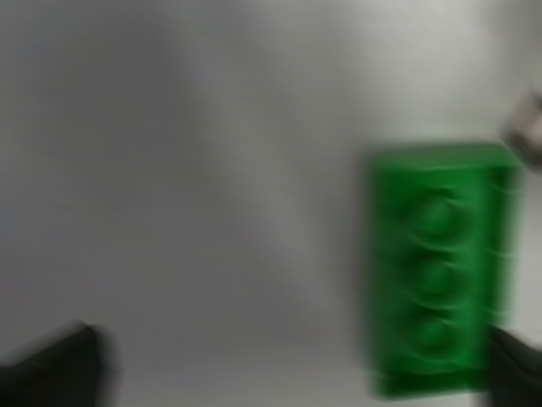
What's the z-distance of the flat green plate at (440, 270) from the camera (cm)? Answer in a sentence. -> The flat green plate at (440, 270) lies at roughly 17.5 cm from the camera.
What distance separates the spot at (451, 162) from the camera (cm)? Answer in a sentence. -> Along the camera's viewing axis, the spot at (451, 162) is 16.1 cm out.
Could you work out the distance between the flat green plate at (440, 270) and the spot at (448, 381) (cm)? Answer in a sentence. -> Going straight from the flat green plate at (440, 270) to the spot at (448, 381) covers 3.4 cm.
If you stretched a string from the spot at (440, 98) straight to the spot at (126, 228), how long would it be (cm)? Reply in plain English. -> Straight-line distance, the spot at (440, 98) to the spot at (126, 228): 7.8 cm.
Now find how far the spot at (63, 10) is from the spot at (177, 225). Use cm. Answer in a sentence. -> Measured point to point, the spot at (177, 225) and the spot at (63, 10) are 5.2 cm apart.
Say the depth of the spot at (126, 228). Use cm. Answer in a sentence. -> From the lens, the spot at (126, 228) is about 17.6 cm away.
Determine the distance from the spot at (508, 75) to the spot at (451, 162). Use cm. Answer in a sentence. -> The spot at (508, 75) and the spot at (451, 162) are 2.4 cm apart.
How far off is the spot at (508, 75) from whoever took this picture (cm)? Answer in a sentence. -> The depth of the spot at (508, 75) is 16.5 cm.
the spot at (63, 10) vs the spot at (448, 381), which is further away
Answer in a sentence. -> Of the spot at (63, 10) and the spot at (448, 381), the more distant from the viewpoint is the spot at (448, 381).
